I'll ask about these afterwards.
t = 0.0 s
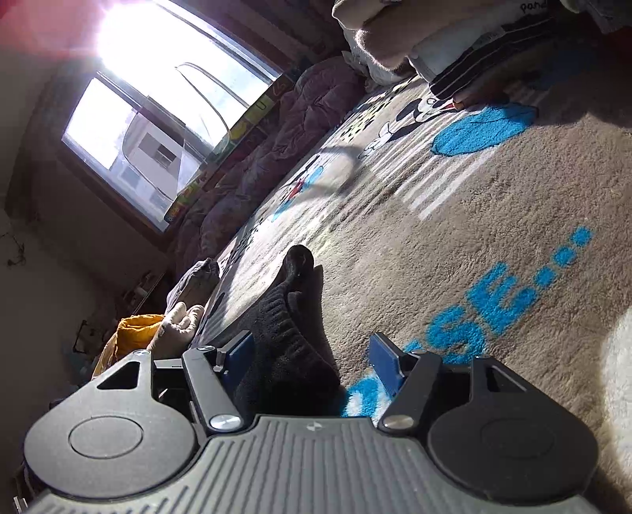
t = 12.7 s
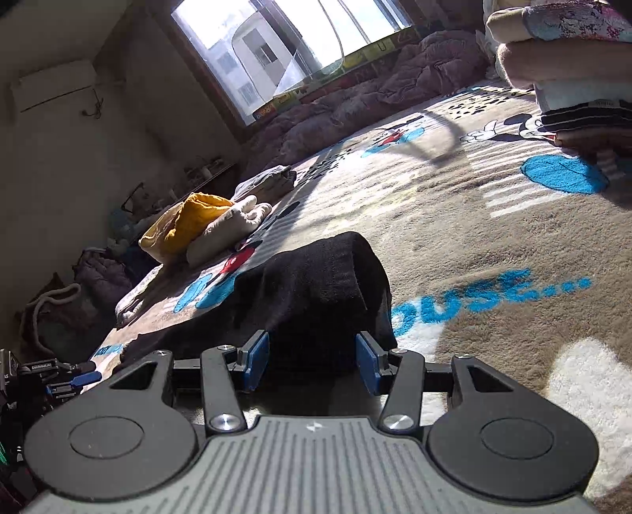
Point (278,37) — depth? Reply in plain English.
That's 147.6 centimeters.
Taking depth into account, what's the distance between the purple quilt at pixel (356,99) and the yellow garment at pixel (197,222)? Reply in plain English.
111.7 centimeters or so.
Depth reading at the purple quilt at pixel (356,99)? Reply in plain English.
Depth: 133.8 centimeters.
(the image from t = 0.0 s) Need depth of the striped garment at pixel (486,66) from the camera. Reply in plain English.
21.1 centimeters, roughly.
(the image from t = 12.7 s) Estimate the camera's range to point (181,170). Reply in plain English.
Looks like 219.9 centimeters.
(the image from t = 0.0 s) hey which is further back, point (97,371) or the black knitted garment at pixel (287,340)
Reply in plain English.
I'd go with point (97,371).
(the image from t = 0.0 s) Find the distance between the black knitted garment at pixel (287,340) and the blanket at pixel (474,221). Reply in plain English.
roughly 12.0 centimeters
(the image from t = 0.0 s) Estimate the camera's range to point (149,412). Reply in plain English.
I'd estimate 5.3 centimeters.
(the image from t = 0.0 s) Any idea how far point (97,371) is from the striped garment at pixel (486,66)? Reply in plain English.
approx 95.3 centimeters
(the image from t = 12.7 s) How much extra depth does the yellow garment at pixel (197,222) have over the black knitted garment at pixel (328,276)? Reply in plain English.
Something like 51.3 centimeters.
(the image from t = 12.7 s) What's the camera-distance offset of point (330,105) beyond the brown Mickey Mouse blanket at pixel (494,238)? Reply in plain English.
Roughly 128.1 centimeters farther from the camera.
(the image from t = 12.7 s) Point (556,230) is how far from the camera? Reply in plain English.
About 16.0 centimeters from the camera.
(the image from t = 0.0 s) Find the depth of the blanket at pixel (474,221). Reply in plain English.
It's 14.2 centimeters away.
